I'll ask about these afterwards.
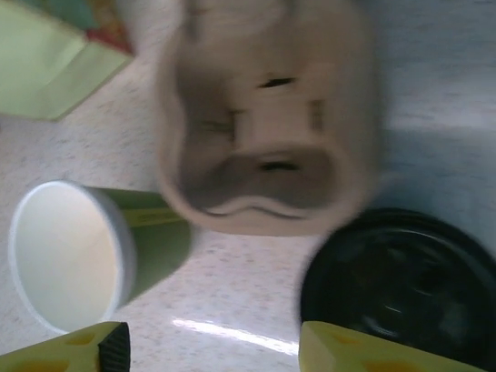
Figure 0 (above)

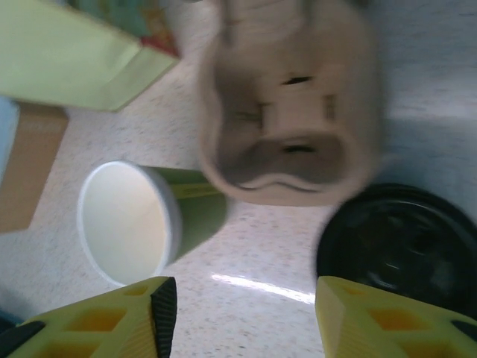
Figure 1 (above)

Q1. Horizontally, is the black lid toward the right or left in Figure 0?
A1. Right

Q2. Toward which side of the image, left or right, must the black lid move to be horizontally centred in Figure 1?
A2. Left

